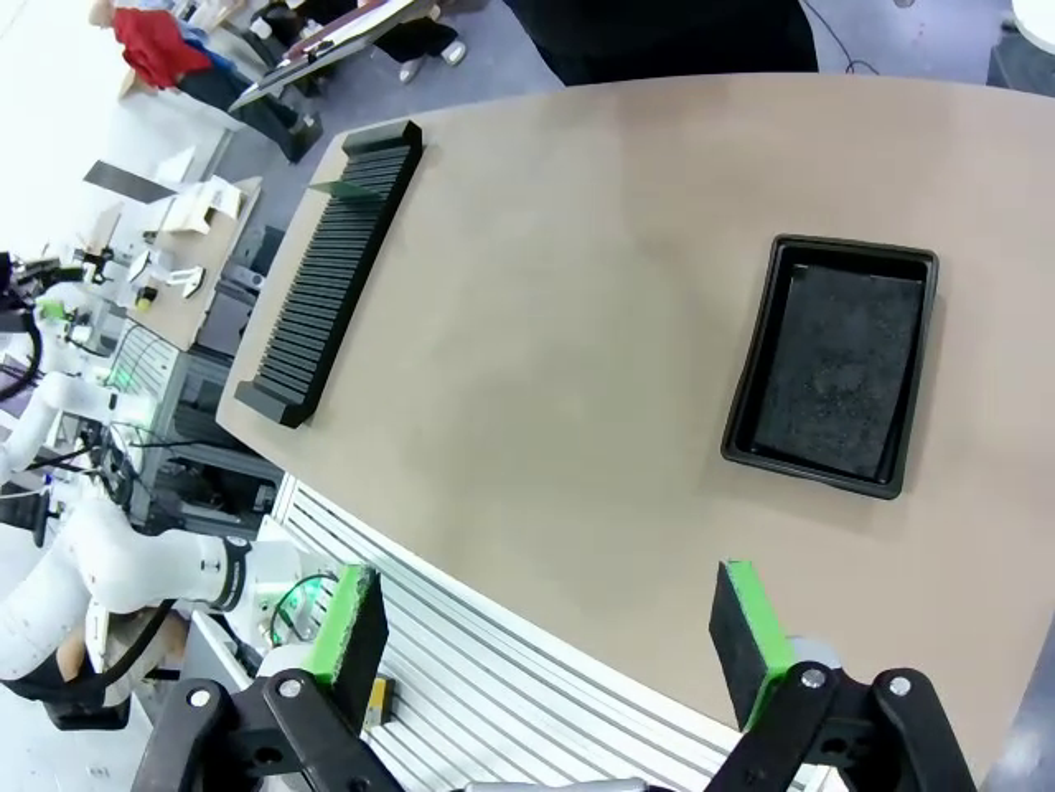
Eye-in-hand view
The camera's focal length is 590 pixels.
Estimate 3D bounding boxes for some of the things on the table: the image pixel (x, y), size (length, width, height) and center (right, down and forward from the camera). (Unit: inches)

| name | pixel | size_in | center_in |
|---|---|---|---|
| black rectangular tray | [831, 375] | [7.4, 5.4, 1.1] | [9.2, -1.1, 16.0] |

